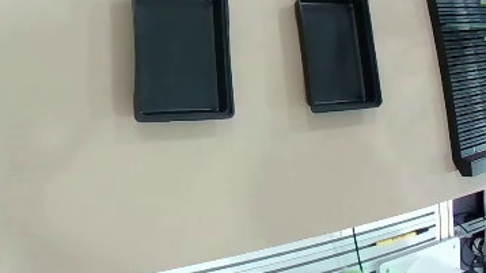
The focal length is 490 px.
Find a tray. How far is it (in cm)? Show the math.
Location: (179, 16)
Opposite edges: (136, 51), (228, 49)
Apparent span = sqrt((228 - 136)**2 + (51 - 49)**2) = 92 px
True span ~ 12.7 cm
Depth = focal length * true span / apparent span = 490 * 12.7 / 92 = 67.6 cm
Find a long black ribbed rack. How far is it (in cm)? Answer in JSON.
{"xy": [483, 146], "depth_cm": 85.0}
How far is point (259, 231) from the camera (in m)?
0.71
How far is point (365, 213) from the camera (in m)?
0.77
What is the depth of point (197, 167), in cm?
67.8
